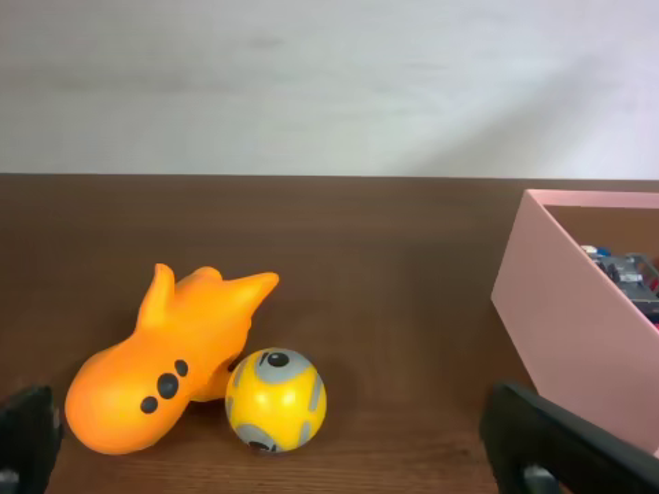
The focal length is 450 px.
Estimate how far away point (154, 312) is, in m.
0.269
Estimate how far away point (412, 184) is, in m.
0.587
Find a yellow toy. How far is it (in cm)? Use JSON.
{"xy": [275, 397], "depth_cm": 23.9}
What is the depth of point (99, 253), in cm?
45.2
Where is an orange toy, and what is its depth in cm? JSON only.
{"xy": [137, 383], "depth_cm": 23.5}
